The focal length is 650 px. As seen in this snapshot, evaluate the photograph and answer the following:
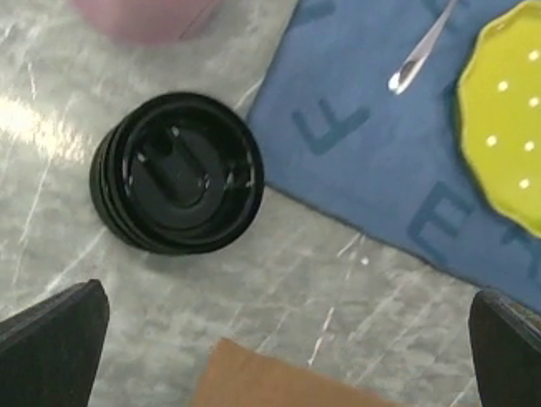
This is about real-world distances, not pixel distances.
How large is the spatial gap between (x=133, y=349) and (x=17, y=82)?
18.3cm

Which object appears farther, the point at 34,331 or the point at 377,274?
the point at 377,274

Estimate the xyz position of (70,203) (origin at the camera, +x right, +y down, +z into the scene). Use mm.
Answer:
(-126, 0, 418)

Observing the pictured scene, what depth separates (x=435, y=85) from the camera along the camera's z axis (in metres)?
0.506

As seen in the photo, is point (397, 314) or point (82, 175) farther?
point (397, 314)

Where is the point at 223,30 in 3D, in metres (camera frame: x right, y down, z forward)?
(-0.032, -0.119, 0.456)

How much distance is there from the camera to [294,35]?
0.463 meters

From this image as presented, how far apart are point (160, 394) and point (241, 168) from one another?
16.4 centimetres

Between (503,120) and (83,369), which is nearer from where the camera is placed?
(83,369)

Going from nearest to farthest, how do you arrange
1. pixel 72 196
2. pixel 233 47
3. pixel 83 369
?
pixel 83 369, pixel 72 196, pixel 233 47

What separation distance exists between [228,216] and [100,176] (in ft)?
0.245

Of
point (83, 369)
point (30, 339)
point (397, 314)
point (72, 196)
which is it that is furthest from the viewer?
point (397, 314)

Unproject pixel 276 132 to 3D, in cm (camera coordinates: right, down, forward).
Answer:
(0.5, -4.9, 45.6)

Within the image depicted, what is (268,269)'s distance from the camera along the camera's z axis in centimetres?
46.0

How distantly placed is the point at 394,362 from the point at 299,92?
216 mm

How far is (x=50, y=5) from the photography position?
419mm

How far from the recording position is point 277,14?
0.471 metres

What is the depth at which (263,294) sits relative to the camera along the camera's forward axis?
45.8 centimetres

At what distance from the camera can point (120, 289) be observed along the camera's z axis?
42.6cm

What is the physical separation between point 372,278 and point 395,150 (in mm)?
99

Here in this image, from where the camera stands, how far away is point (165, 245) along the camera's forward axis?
1.164ft

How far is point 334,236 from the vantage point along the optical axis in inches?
18.83

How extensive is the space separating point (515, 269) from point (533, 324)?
44.3cm
